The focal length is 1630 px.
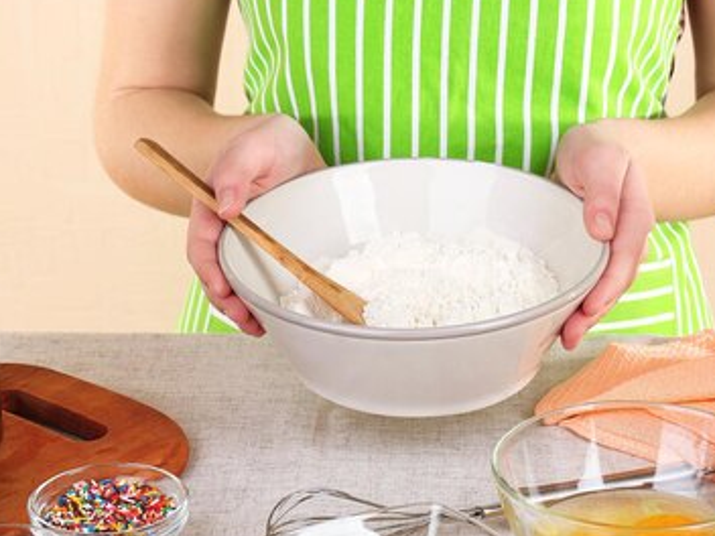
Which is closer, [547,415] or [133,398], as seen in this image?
[547,415]

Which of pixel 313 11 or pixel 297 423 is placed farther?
pixel 313 11

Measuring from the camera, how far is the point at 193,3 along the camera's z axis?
6.00 feet

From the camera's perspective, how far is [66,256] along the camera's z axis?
300 centimetres

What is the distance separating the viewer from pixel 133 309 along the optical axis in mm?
3021

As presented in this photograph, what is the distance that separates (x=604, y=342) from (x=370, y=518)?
1.41 feet

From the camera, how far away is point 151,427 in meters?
1.30

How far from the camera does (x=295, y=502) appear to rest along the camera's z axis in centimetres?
116

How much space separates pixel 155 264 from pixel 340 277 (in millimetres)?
1655

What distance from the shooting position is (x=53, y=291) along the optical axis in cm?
302

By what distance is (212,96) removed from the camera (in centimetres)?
190

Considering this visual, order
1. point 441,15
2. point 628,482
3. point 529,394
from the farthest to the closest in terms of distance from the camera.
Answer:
1. point 441,15
2. point 529,394
3. point 628,482

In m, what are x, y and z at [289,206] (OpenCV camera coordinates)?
(-0.06, -0.06, 1.46)

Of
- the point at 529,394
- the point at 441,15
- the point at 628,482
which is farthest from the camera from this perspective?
the point at 441,15

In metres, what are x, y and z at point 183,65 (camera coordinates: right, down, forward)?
(-0.19, -0.23, 1.84)

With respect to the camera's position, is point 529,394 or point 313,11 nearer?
point 529,394

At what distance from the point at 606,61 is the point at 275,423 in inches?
23.4

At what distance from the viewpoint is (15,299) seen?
119 inches

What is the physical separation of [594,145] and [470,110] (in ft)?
0.75

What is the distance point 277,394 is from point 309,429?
0.07 meters

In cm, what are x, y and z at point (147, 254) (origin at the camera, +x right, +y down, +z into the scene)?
(-38, -2, 298)

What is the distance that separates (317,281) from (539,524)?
0.36 meters

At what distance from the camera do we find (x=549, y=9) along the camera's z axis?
165 cm
